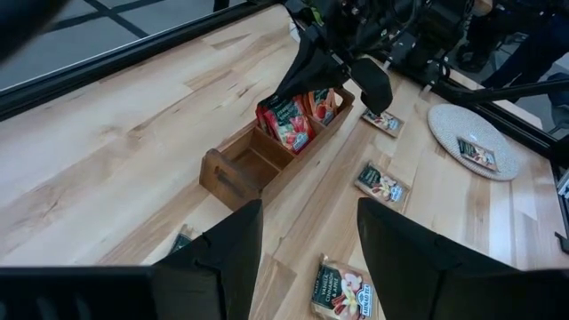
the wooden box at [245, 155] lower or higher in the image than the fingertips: higher
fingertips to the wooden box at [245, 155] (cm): 27.1
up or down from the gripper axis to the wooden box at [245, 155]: down
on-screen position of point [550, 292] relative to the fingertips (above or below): below
